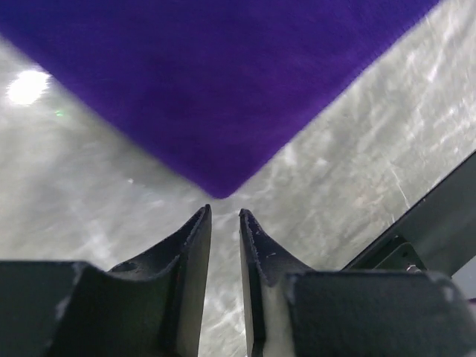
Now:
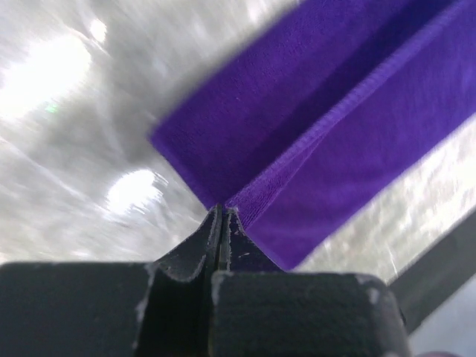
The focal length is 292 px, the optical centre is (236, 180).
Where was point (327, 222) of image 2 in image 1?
[279, 119]
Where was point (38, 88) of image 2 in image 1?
out of view
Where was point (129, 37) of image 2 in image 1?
out of view
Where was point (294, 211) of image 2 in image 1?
[217, 98]
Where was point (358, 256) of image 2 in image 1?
[345, 181]
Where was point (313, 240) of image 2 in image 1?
[261, 149]
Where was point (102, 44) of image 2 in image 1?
out of view
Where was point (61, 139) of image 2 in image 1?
out of view
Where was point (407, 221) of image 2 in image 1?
[419, 126]
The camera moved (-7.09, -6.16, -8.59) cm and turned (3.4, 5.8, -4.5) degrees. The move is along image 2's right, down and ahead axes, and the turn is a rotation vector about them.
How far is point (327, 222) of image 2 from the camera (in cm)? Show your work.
Same point in image 1: (279, 119)
Lens distortion: small
With the camera's turn undone = (279, 119) rotated by (-3.4, -5.8, 4.5) degrees = (253, 140)
Parallax in y = 140 - 222 = -82 px
Pixels from centre = 140 - 180 = -40 px
Depth = (focal length × move down - pixels from centre × move ahead) / parallax = (292 × (-6.16) - (-40) × (-8.59)) / (-82) = (-1798.72 - 343.6) / (-82) = -2142.32 / (-82) = 26.1 cm
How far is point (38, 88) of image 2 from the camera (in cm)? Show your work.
Same point in image 1: out of view, so can't triangulate
Depth ≈ 15.3 cm
